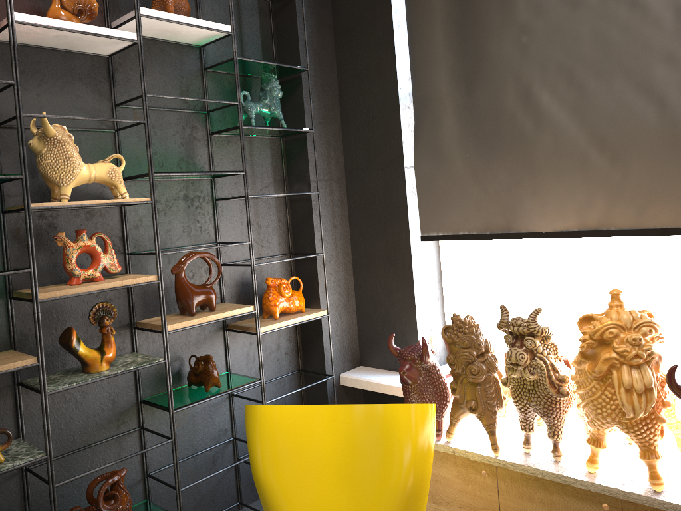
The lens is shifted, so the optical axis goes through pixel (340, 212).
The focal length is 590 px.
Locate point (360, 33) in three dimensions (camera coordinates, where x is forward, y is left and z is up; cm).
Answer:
(336, -11, 102)

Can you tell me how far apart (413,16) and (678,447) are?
7.48ft

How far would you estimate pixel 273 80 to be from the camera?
314 cm

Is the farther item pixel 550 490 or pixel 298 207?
pixel 298 207

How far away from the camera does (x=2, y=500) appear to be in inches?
88.2

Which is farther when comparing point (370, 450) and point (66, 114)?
point (66, 114)

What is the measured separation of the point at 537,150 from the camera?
8.75 feet

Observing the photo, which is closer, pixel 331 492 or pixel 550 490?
pixel 331 492

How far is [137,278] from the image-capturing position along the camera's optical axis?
7.91ft

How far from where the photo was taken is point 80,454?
2.46 metres

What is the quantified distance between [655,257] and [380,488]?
1689 mm

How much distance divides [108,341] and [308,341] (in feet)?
4.14

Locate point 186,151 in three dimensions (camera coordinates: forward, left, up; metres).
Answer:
(2.92, 0.76, 0.30)

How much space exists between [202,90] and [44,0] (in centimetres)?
81

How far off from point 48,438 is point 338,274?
5.66 feet

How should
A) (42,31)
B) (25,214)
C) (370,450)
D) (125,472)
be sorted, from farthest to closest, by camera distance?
(125,472) > (42,31) > (25,214) > (370,450)

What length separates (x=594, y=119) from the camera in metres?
2.51

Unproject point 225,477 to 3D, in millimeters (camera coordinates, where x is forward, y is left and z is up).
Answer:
(2988, 586, -1343)

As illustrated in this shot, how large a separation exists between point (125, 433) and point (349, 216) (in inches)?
65.1

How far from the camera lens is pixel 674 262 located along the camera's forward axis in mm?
2617

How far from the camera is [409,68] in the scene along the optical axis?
130 inches

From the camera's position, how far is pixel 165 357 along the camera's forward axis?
2478mm

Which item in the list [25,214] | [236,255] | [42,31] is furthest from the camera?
[236,255]
